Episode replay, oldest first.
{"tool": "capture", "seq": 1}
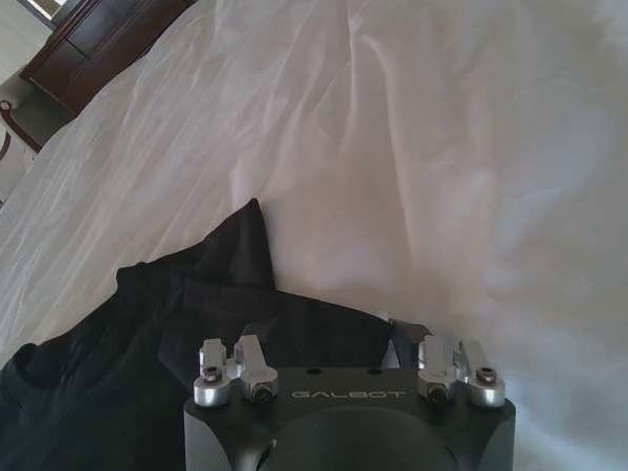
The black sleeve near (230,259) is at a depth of 0.310 metres.
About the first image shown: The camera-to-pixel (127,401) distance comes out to 0.293 metres.
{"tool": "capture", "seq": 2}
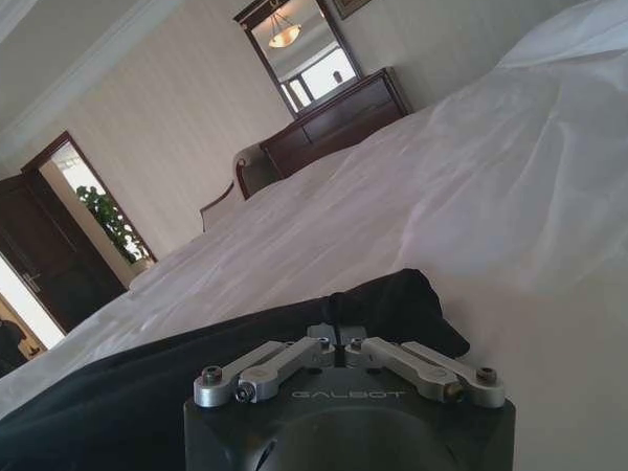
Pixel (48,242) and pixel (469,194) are 5.285 metres apart.
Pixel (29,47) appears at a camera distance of 3.250 metres.
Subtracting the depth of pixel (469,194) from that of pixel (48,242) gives 4.223 metres.
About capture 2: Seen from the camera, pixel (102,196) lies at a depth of 4.732 metres.
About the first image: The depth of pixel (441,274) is 0.197 metres.
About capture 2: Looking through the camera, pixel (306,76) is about 3.472 metres away.
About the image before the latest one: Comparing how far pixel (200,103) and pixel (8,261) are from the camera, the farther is pixel (8,261).
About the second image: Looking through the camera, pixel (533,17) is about 2.913 metres away.
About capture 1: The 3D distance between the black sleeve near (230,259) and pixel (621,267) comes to 0.238 metres.
